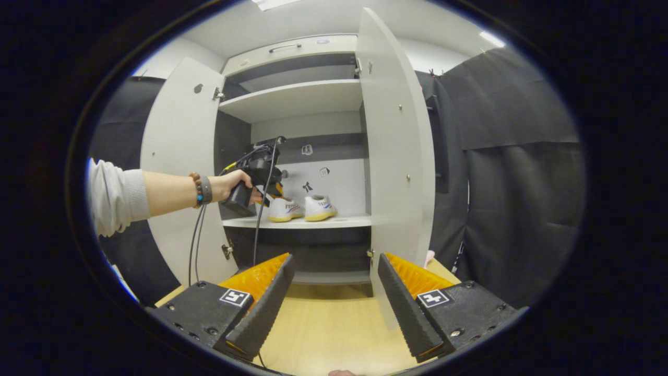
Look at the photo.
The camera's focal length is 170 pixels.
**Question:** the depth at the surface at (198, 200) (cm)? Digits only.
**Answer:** 22

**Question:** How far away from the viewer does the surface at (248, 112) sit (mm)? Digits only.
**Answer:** 515

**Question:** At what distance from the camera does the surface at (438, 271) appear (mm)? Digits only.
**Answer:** 534

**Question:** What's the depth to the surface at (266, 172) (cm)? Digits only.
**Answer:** 37

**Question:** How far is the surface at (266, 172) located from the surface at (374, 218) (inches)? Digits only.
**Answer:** 11

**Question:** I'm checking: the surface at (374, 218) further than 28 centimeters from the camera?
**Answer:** Yes

